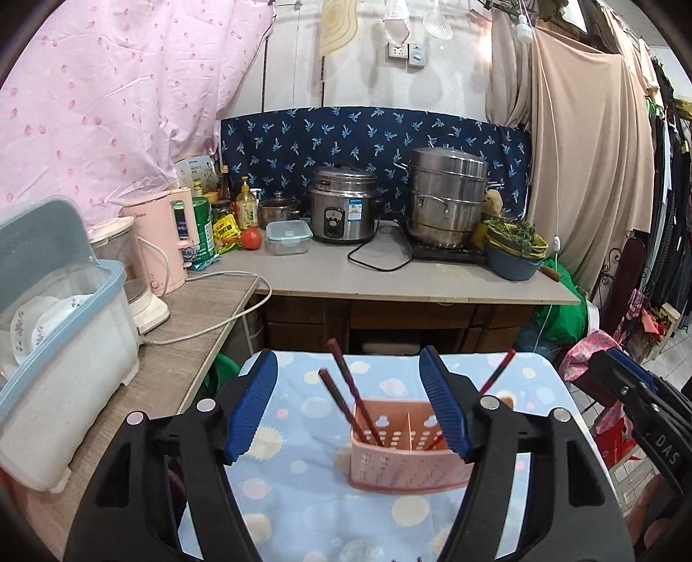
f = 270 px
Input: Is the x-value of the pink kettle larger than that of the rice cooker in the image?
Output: no
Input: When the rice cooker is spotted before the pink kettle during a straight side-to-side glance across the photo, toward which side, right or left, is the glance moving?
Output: left
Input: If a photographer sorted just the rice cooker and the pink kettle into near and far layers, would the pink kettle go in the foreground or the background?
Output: the foreground
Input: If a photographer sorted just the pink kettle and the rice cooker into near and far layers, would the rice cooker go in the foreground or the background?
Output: the background
